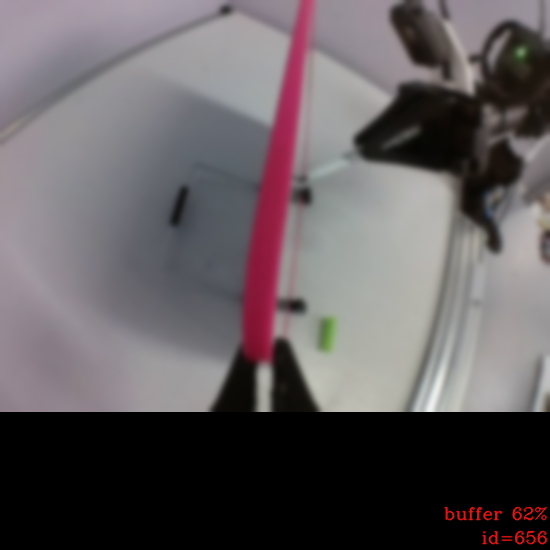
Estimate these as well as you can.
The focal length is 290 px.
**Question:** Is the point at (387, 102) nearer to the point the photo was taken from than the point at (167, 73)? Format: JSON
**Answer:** {"answer": false}

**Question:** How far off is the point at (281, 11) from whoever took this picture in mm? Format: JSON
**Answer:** {"answer_mm": 676}

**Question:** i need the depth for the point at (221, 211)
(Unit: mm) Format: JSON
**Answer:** {"answer_mm": 373}

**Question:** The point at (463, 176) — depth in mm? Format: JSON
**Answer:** {"answer_mm": 207}

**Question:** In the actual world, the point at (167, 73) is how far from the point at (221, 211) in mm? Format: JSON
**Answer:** {"answer_mm": 305}

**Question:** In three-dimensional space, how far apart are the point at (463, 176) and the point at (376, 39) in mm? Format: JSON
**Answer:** {"answer_mm": 555}

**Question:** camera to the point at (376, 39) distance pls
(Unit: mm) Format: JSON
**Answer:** {"answer_mm": 604}

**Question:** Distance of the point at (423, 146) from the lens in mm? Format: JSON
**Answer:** {"answer_mm": 221}

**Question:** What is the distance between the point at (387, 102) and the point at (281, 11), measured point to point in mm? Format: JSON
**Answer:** {"answer_mm": 373}

